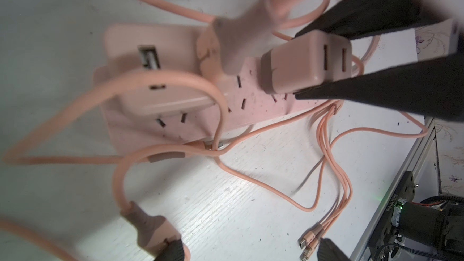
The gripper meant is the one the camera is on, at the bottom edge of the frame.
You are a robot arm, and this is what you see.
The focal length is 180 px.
- How big is the gap between the gripper tips and the pink power strip, in inches?
- The distance separating the pink power strip from the fingertips is 3 inches.
